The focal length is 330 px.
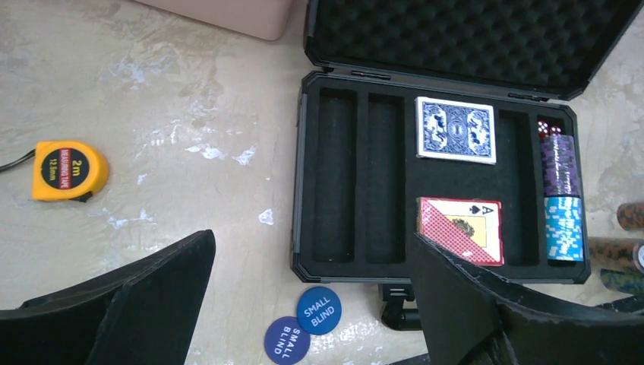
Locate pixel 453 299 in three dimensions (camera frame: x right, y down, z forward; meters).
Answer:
(0.037, 0.033, 0.095)

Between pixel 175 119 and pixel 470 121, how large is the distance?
317mm

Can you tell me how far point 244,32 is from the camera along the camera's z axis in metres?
0.364

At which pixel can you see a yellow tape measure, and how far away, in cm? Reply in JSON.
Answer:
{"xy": [67, 169], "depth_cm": 30.2}

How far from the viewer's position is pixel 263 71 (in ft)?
1.233

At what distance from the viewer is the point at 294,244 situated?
30.3 centimetres

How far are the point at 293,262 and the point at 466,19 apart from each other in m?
0.303

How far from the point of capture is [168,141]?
1.127ft

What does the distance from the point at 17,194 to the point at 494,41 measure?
1.667 feet

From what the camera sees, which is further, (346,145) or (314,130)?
(346,145)

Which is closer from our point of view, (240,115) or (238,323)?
(238,323)

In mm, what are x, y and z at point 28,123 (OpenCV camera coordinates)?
(-296, -61, 320)

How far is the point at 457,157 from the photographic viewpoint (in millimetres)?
340

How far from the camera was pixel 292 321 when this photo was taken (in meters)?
0.338

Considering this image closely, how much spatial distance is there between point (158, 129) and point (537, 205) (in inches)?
16.53

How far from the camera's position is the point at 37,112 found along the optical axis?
32.3 centimetres

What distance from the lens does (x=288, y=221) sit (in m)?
0.356

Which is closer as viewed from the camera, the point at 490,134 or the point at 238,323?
the point at 238,323
